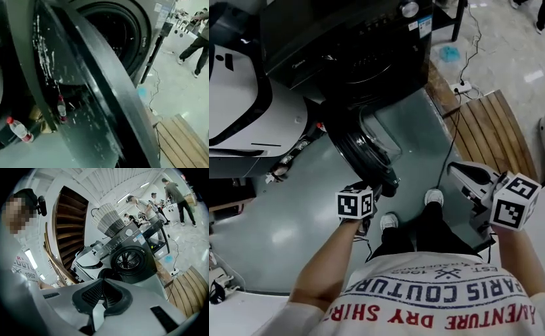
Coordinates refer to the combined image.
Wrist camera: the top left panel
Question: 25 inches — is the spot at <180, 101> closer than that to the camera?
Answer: Nope

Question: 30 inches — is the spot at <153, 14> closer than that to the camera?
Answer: Yep

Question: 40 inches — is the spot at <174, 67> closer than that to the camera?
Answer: Nope

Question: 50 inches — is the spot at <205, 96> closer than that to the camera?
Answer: Nope

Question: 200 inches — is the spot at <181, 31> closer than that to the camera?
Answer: Yep

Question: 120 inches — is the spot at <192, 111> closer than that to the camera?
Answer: Yep

